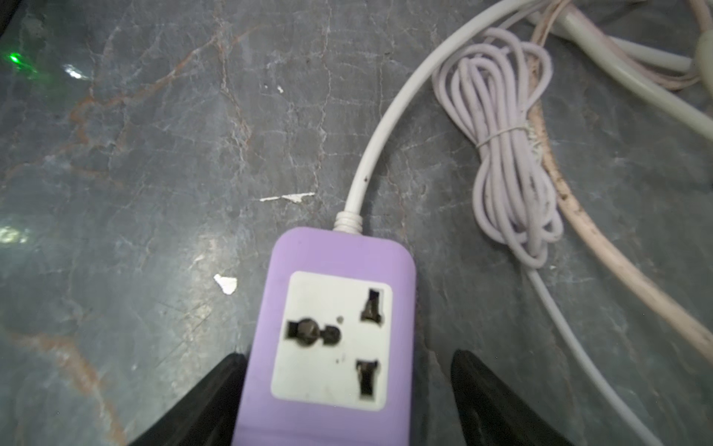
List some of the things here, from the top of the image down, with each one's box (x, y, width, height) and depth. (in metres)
thick white cable: [334, 0, 200, 233]; 0.103 m
thick white cable: [432, 28, 230, 418]; 0.123 m
purple power strip: [232, 227, 184, 219]; 0.070 m
white paper scrap: [213, 274, 24, 21]; 0.106 m

